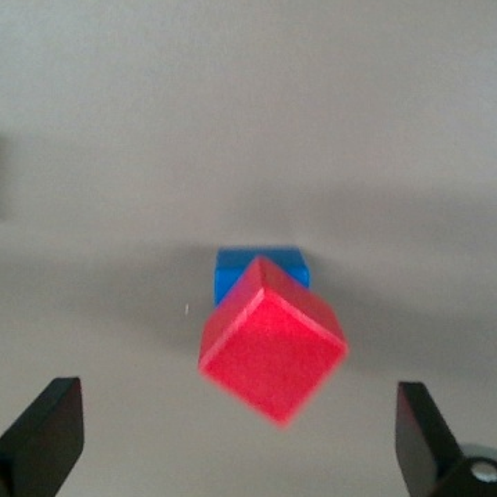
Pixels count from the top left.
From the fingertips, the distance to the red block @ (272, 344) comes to 7.2 cm.
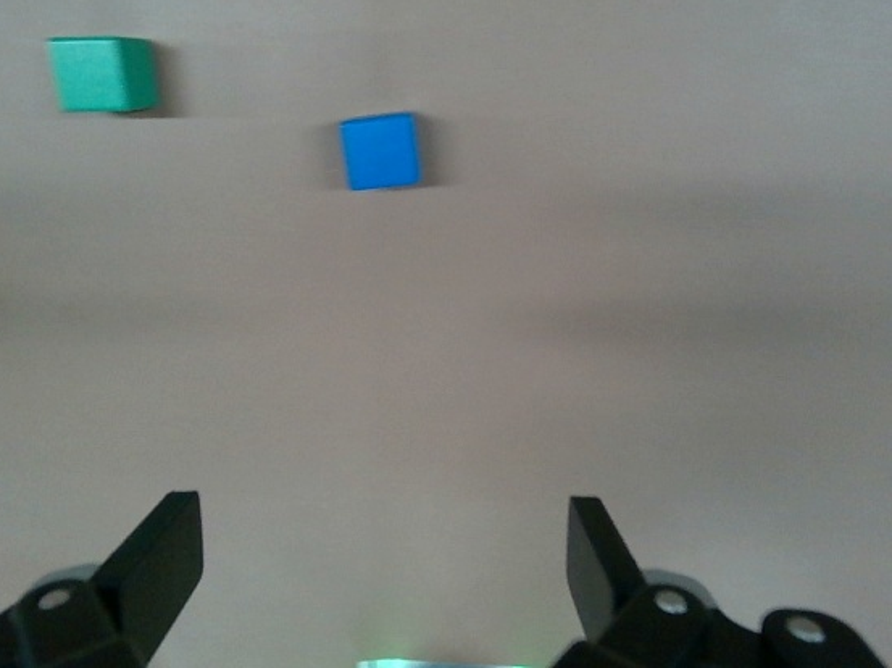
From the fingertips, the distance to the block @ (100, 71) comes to 40.0 cm.
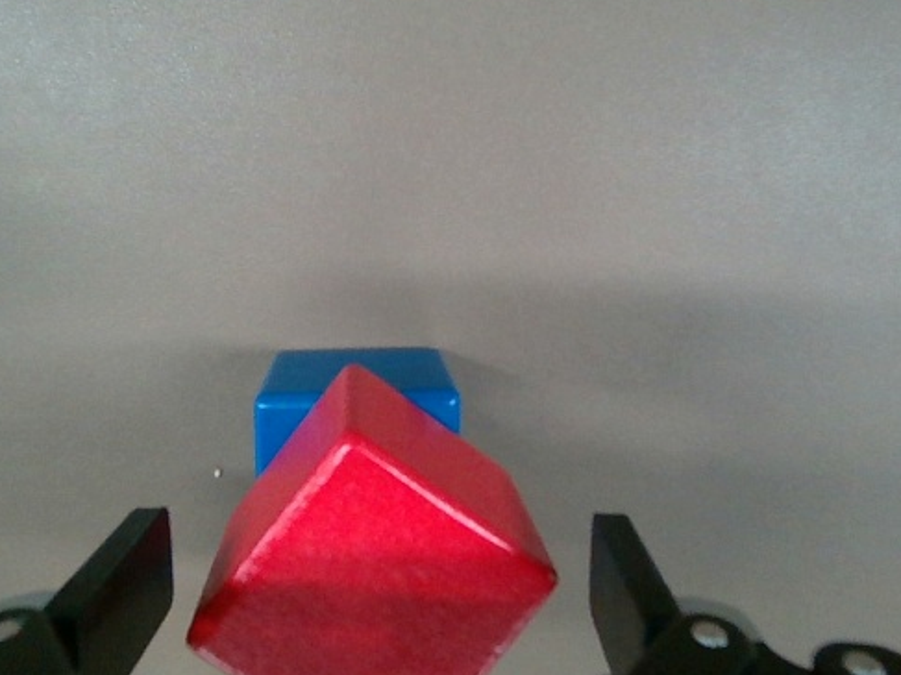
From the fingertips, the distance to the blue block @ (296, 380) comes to 4.6 cm.
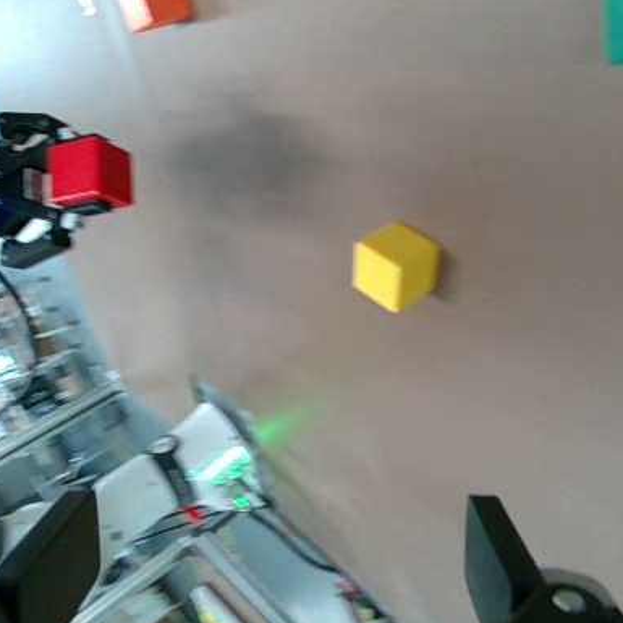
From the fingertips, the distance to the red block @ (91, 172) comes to 40.5 cm.
